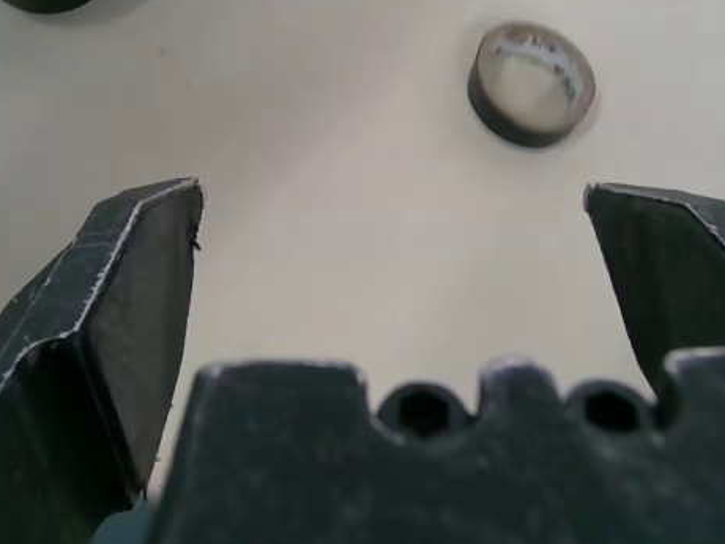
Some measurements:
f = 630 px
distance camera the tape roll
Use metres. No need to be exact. 0.27m
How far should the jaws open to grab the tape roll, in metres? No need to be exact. 0.05m
